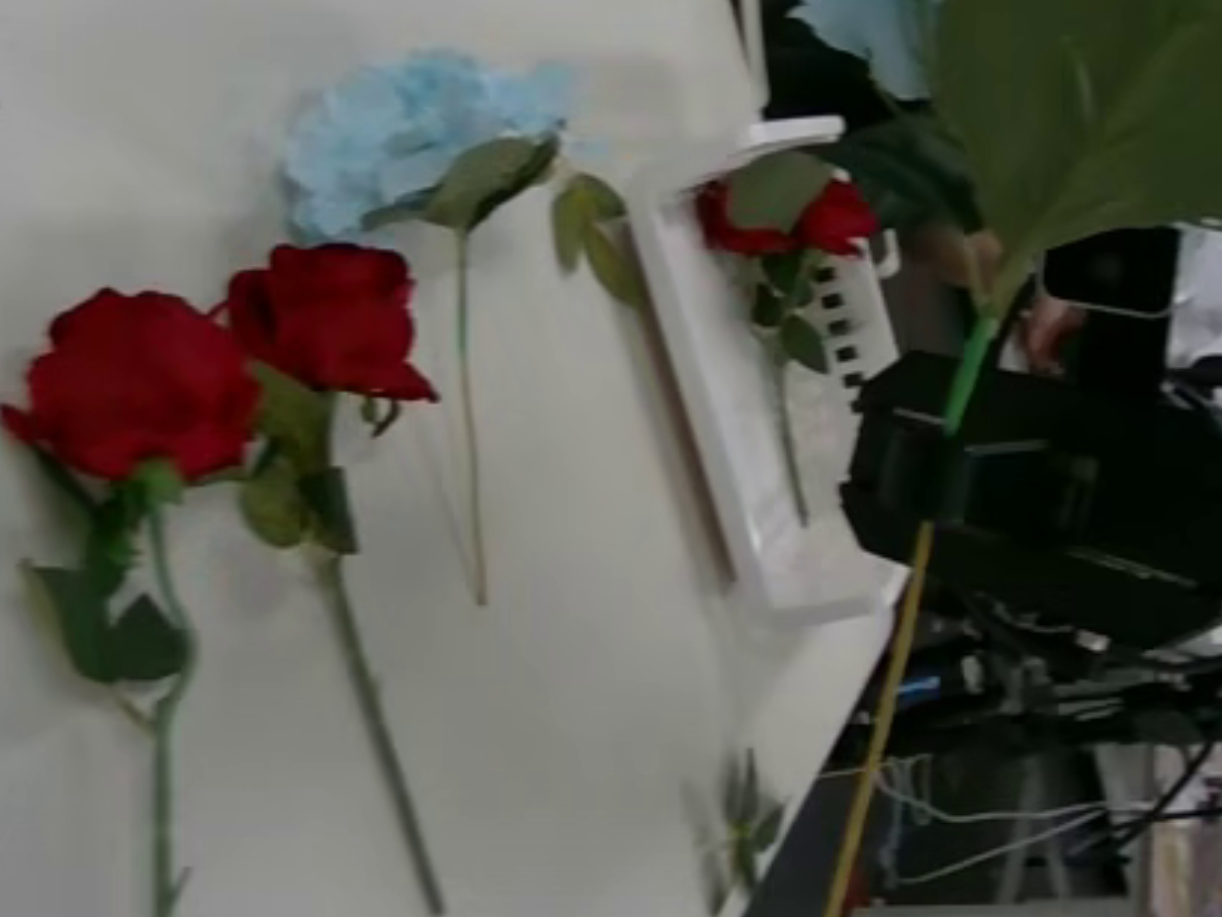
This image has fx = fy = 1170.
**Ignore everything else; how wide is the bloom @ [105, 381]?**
Approx. 7.0 cm

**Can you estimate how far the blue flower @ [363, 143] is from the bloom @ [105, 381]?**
Approx. 20.3 cm

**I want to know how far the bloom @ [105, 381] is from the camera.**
Approx. 37.7 cm

